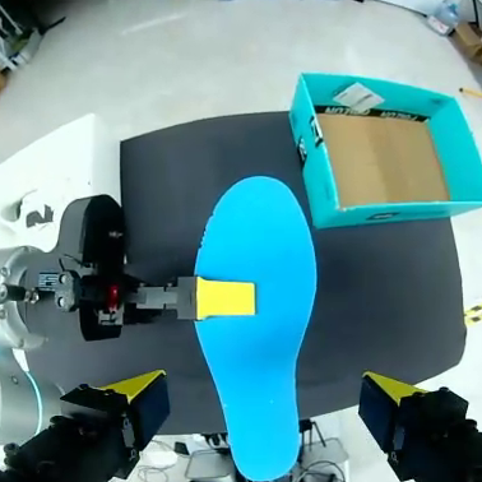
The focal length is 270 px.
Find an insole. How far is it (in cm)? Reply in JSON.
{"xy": [256, 241], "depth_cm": 19.5}
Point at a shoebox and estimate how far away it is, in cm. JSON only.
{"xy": [387, 149], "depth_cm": 55.4}
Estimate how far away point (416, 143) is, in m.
0.560
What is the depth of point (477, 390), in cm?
141.6
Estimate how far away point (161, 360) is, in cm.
53.1
